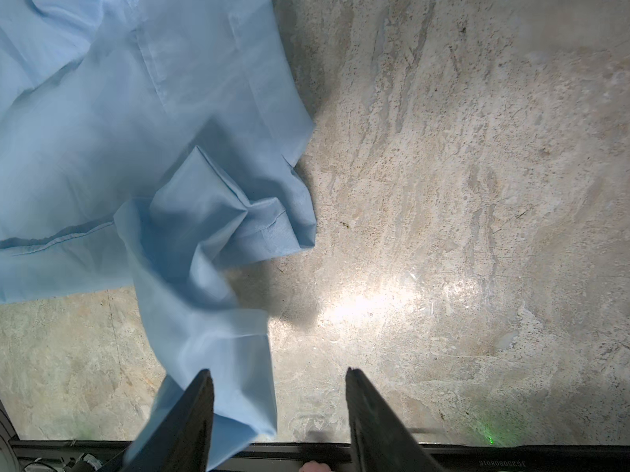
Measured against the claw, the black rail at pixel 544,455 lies right.
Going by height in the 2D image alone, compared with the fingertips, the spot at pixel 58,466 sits lower.
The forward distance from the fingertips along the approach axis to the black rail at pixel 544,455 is 5 centimetres.
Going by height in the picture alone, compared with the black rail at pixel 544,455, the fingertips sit higher.
